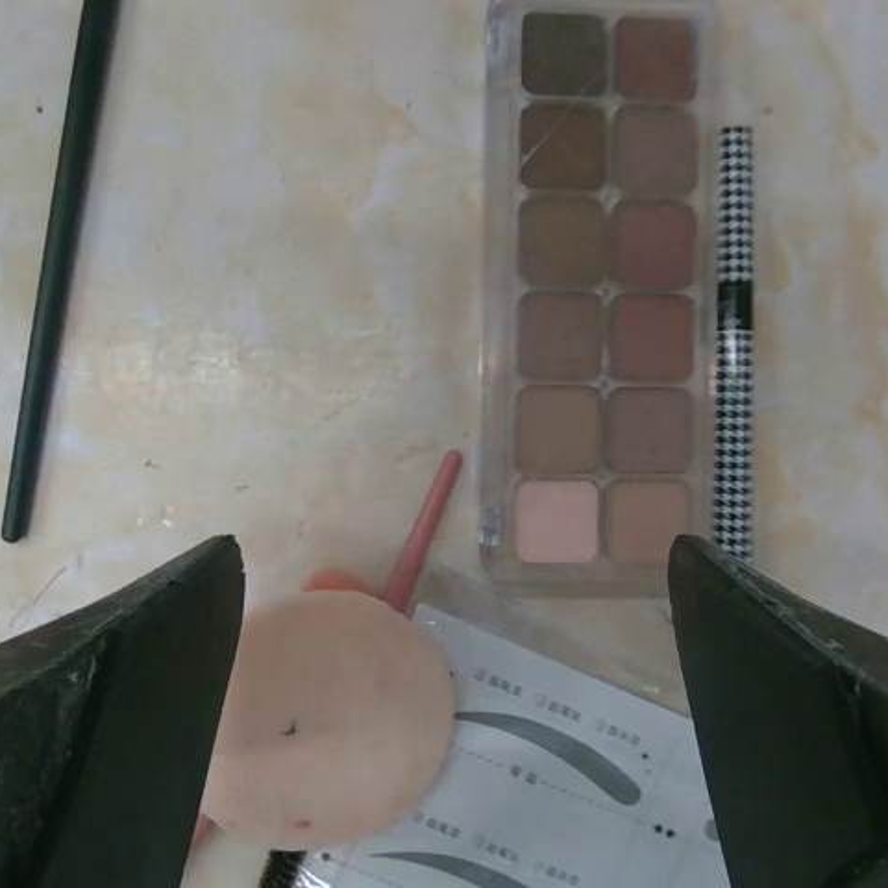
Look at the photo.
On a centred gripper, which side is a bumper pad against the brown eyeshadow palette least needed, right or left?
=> left
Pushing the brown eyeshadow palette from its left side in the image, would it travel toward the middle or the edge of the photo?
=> the edge
